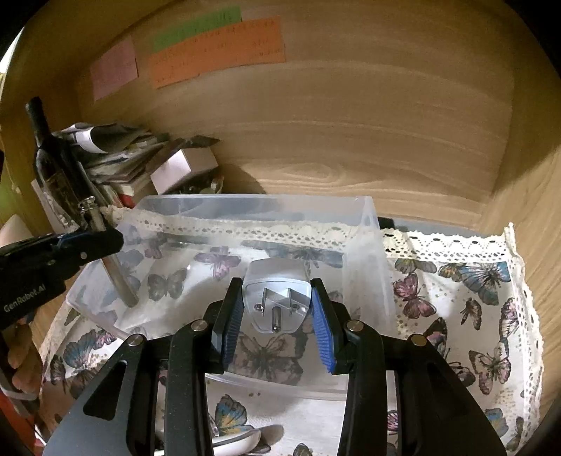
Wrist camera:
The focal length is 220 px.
If you measured straight from pixel (382, 68) to pixel (170, 306) with a ruler, what would you get, in centimeters? Round it. Say it as you would aloud.
Answer: thirty-five centimetres
If you measured straight from pixel (162, 197) to pixel (150, 390) with a ruler, what would you get, in centimeters? Round it. Say it as you would aloud.
Answer: twenty-two centimetres
If you measured straight from pixel (113, 265) to pixel (412, 215) with a ruler, what would you get, in centimeters? Round it. Say it as you would aloud.
Answer: thirty-seven centimetres
please estimate depth for pixel (412, 215)
Give it in centimeters. Round it. Say it as you would aloud.
Answer: twenty-eight centimetres
camera to pixel (170, 306) distance pls
Give it in centimeters. Round it. Say it as you would aloud.
Answer: twenty centimetres
camera to pixel (113, 265) distance pls
Give it in centimeters. Round it. Say it as you would aloud.
Answer: fourteen centimetres
depth from camera for pixel (382, 68)
Give it in centimeters. Round it. Say it as you would aloud.
Answer: seventeen centimetres
